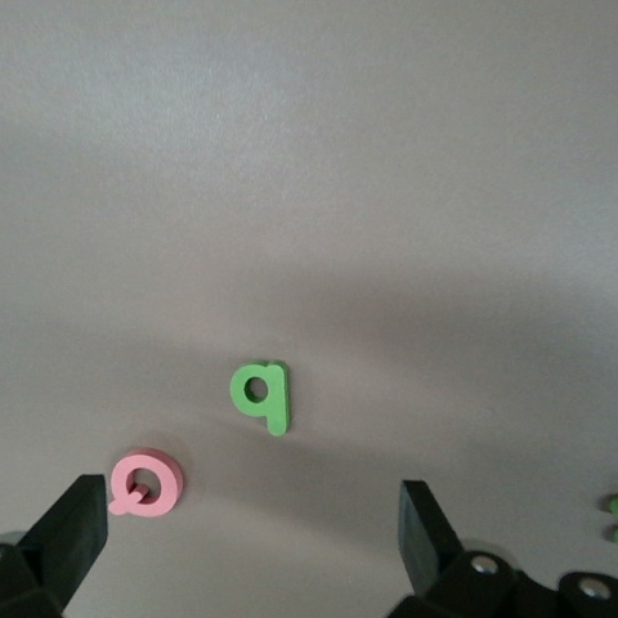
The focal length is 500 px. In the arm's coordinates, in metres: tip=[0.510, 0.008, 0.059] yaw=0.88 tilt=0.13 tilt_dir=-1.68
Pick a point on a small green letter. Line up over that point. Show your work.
Small green letter: at (273, 406)
Spot straight below the gripper: (276, 432)
Gap right in the image ≈ -0.002 m
Gap up in the image ≈ 0.013 m
Image right, in the arm's axes = (cos(yaw), sin(yaw)) = (cos(0.88), sin(0.88)) = (0.637, 0.771)
Image up, in the arm's axes = (-sin(yaw), cos(yaw)) = (-0.771, 0.637)
Move = gap right * image right + gap up * image up = -0.002 * (0.637, 0.771) + 0.013 * (-0.771, 0.637) = (-0.011, 0.007) m
Target = tip + move = (0.510, 0.008) + (-0.011, 0.007) = (0.499, 0.015) m
Length of the move = sqrt((-0.011)^2 + 0.007^2) = 0.013 m
Lined up to begin with (within 0.02 m)? 0.013 < 0.02, so yes
